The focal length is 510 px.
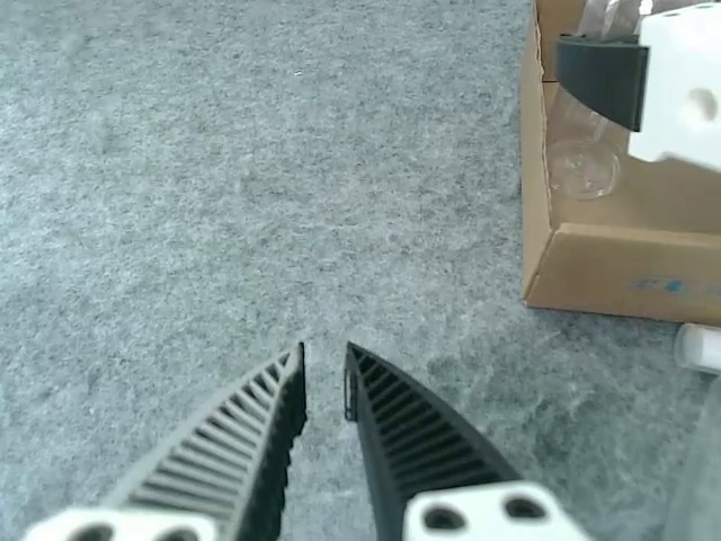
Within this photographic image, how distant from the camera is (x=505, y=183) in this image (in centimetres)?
25.8

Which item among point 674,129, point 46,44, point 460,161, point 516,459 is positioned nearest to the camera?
point 674,129

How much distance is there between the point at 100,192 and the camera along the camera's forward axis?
283 millimetres

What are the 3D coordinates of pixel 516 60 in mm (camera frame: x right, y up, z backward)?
(95, 129, -308)

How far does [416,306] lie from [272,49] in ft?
0.699

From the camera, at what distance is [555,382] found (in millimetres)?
203

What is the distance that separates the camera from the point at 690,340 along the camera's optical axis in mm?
195

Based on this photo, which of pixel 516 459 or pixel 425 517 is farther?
pixel 516 459

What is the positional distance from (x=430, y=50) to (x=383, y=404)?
0.277 m

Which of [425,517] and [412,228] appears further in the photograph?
[412,228]

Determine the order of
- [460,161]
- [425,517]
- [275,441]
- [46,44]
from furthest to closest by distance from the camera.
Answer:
[46,44] → [460,161] → [275,441] → [425,517]

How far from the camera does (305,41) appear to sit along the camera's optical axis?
337mm

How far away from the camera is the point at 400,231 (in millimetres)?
248

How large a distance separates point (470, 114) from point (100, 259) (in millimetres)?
212

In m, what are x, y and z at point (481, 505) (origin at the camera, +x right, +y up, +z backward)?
(0.017, -0.033, -0.072)

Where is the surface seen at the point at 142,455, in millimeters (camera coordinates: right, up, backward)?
(-87, -73, -204)

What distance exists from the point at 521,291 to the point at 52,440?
20.8 centimetres

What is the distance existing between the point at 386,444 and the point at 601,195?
20.2 cm

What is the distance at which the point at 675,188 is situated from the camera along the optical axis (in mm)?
244

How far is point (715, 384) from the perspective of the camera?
0.194 metres

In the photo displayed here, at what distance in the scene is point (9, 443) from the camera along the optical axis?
0.212 metres

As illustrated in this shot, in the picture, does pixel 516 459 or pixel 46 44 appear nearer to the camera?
pixel 516 459

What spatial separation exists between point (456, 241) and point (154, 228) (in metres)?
0.155
